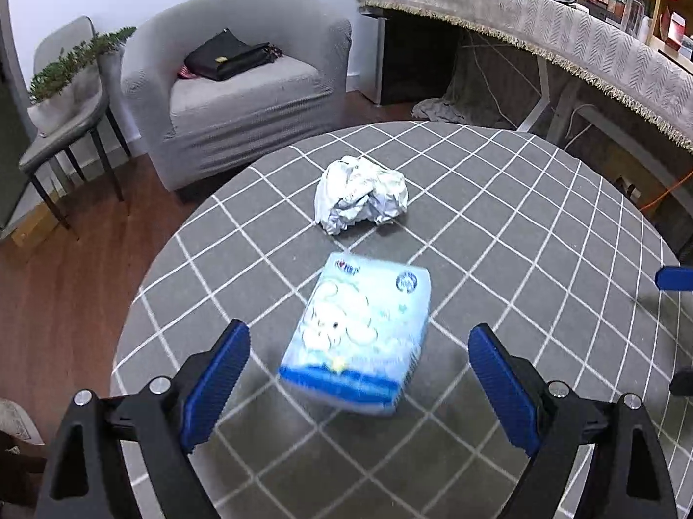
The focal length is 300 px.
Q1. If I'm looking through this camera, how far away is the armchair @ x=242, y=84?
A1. 78.2 cm.

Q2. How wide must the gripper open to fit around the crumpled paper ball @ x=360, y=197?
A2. Roughly 5.9 cm.

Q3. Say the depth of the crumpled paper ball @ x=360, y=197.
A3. 16.9 cm, roughly.

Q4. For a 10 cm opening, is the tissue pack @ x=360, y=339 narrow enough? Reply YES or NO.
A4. YES

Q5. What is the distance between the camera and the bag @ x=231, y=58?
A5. About 81.8 cm.

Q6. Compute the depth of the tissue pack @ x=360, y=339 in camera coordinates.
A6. The camera is 12.9 cm from the tissue pack @ x=360, y=339.

